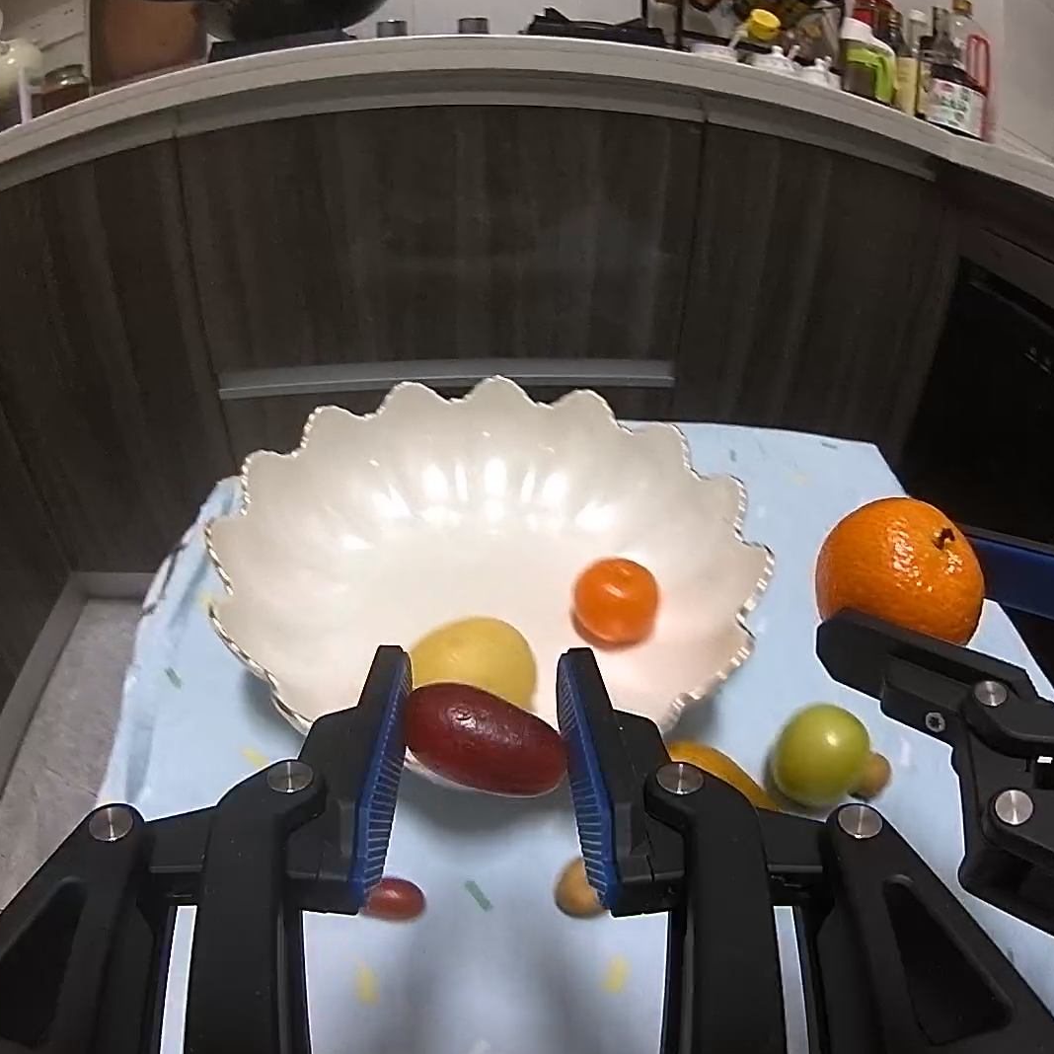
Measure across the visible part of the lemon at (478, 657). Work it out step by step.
Real size ≈ 5.2 cm
Endpoints: (414, 644), (535, 669)
Apparent size = √((535 - 414)² + (669 - 644)²) = 124 px
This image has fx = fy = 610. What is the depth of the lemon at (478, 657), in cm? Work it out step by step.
Depth = focal length · real size / apparent size = 610 · 5.2 / 124 = 25.6 cm
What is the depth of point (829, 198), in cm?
58.5
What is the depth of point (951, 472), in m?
0.662
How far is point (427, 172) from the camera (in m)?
0.574
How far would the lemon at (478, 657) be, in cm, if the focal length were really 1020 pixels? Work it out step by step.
Depth = focal length · real size / apparent size = 1020 · 5.2 / 124 = 42.8 cm
